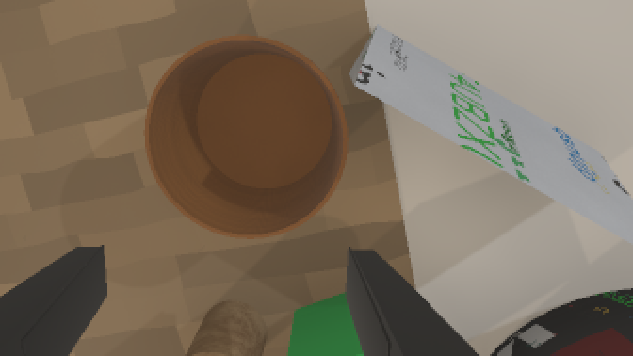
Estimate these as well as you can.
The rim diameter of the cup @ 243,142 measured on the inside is 5.8 cm.
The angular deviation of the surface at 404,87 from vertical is 18°.
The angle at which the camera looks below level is 75°.
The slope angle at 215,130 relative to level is 0°.
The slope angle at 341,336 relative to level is 90°.
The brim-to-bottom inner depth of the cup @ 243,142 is 3.8 cm.
